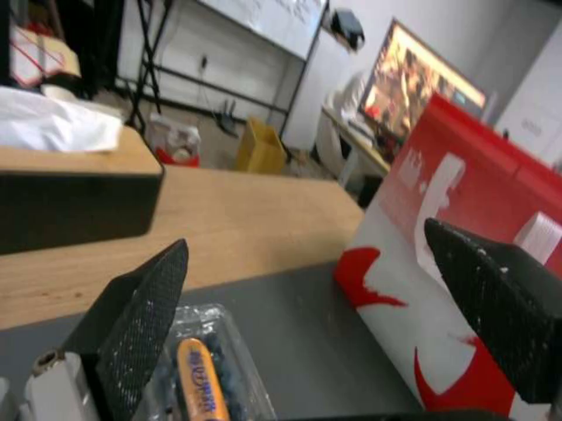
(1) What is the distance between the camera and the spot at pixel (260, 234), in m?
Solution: 0.528 m
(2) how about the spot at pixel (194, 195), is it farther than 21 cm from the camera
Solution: yes
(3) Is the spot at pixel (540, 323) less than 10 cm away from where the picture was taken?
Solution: yes
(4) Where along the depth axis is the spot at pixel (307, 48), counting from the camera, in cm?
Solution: 281.6 cm
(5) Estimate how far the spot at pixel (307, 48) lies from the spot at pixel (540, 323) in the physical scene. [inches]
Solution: 119.4 in
